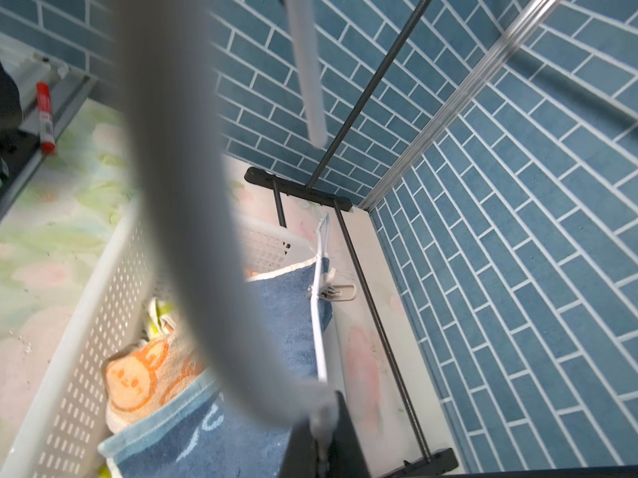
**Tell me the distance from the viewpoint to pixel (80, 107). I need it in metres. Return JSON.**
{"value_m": 0.479}

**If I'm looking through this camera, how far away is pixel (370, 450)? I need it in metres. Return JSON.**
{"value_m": 0.402}

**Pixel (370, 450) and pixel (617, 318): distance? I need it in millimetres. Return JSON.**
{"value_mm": 411}

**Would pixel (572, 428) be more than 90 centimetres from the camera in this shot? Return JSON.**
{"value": false}

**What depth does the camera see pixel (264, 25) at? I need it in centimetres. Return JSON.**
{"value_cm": 52.3}

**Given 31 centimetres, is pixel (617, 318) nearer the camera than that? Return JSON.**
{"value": false}

